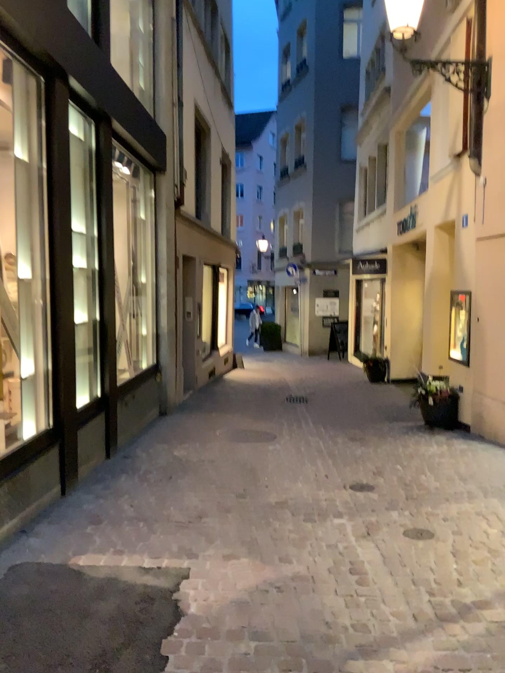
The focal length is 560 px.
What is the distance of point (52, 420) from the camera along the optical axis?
401 cm

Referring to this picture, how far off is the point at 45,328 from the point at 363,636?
9.23ft

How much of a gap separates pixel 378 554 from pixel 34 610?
183 centimetres

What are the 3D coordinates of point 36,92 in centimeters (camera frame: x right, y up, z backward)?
(-144, 159, -374)

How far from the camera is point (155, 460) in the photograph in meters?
4.93

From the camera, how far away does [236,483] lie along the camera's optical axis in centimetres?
436

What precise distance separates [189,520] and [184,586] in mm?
857

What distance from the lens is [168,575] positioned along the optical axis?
2.85 m

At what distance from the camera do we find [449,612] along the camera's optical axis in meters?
2.56

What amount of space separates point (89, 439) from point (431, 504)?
111 inches

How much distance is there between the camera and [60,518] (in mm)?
3576

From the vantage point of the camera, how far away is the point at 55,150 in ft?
12.8

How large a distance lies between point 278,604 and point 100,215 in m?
3.64

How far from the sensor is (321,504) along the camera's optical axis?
3.96 metres

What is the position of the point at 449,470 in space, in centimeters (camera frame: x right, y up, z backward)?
(161, -115, -453)

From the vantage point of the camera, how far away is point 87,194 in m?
4.71

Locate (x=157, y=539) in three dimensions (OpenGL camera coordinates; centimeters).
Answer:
(-56, -125, -331)
